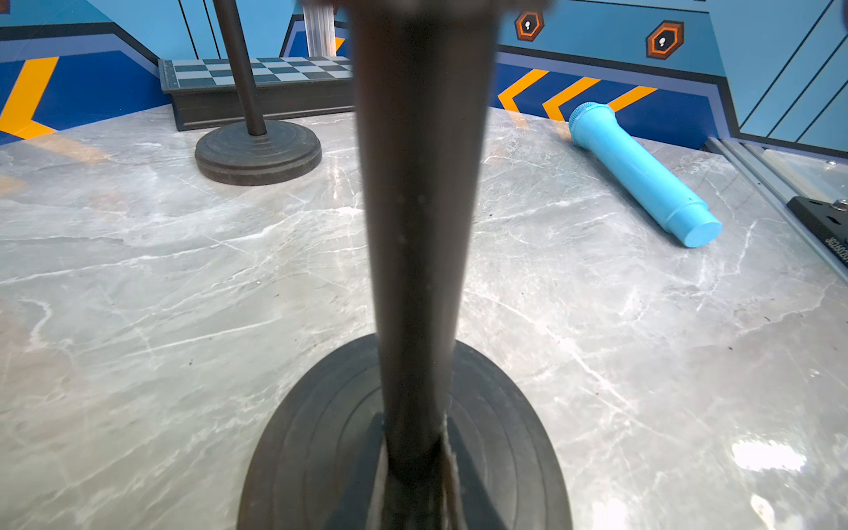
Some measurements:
Input: If the end effector travels 0.4 meters straight along where it's pointed, does it stop short of the light blue cylinder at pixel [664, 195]?
Output: No
Input: Robot, how far forward along the gripper's pointing direction is the thin black pole at pixel [231, 37] from your fingertips, in metres?
Output: 0.227 meters
Input: How far to the left or right of where the gripper is pointing is the thin black pole at pixel [231, 37], in metres?
Output: 0.148 meters to the left
Input: If I want the fingers aimed exactly at the light blue cylinder, how do I shift them without going forward, in metres?
Output: 0.215 meters to the right, 0.019 meters up
Input: If I want the jaws centered on the thin black pole at pixel [231, 37] vertically in the wrist view, how far up or down do I go, in metres?
Output: 0.130 meters up
